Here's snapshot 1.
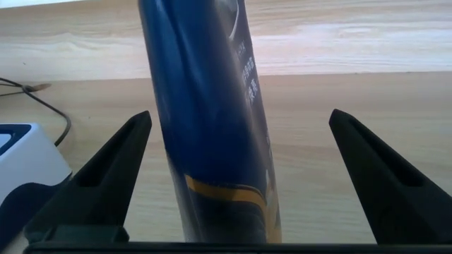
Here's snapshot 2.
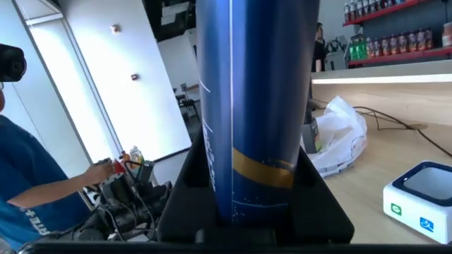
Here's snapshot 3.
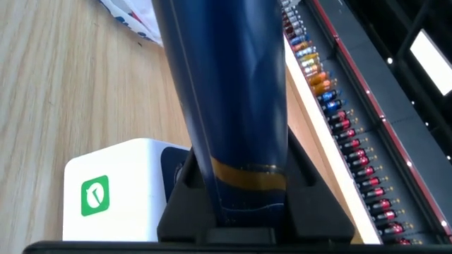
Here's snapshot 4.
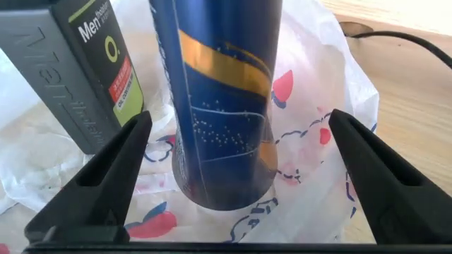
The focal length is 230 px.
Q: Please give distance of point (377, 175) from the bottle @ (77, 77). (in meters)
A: 0.144m
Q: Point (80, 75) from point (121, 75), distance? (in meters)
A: 0.035m
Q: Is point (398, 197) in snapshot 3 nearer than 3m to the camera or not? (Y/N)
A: Y
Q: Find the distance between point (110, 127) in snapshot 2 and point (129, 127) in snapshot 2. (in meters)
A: 0.227m
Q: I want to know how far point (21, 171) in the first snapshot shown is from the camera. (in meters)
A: 0.183m
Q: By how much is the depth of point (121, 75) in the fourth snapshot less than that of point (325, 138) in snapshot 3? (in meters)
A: 0.194m
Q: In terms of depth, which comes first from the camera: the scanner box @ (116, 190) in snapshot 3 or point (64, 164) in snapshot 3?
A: The scanner box @ (116, 190) in snapshot 3
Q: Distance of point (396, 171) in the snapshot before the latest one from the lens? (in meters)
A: 1.539m
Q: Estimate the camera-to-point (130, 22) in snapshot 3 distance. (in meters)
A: 0.226m
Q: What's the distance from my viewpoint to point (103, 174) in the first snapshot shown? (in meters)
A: 0.081m
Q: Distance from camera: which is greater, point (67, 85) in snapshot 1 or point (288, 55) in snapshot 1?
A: Point (67, 85) in snapshot 1
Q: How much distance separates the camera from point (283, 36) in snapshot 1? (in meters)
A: 0.364m
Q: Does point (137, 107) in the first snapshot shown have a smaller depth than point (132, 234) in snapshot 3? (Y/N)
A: N
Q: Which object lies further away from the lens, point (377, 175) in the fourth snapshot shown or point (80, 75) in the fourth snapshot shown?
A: Point (80, 75) in the fourth snapshot shown
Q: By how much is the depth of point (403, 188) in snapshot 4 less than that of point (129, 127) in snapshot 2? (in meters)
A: 3.036m
